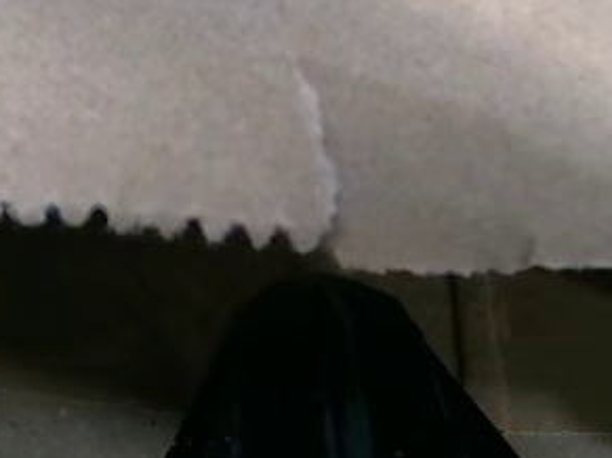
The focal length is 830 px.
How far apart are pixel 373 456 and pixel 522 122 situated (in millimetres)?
29

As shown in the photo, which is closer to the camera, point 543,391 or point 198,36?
point 198,36

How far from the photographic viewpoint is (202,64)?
6.5cm

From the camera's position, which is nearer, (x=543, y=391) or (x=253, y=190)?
(x=253, y=190)

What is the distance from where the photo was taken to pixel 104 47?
0.064m

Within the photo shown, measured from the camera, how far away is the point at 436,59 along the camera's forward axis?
0.230 feet

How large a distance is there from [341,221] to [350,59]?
0.047 feet

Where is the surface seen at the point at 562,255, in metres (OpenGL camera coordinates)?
(0.019, -0.002, -0.064)

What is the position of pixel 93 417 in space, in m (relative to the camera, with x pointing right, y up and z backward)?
(-0.027, -0.024, -0.102)

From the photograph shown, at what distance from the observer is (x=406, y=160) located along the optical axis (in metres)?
0.065

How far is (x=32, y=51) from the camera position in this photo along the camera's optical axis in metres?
0.062

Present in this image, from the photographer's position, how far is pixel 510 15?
0.075 m

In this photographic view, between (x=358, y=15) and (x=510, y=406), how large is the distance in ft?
0.185

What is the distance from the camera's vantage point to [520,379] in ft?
0.340

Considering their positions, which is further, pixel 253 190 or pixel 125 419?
pixel 125 419

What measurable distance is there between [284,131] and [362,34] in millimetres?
13

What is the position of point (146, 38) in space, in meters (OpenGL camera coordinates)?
(-0.013, 0.015, -0.065)

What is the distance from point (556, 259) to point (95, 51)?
0.127 ft

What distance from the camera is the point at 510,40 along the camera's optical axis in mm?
73

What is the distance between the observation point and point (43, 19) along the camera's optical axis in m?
0.064
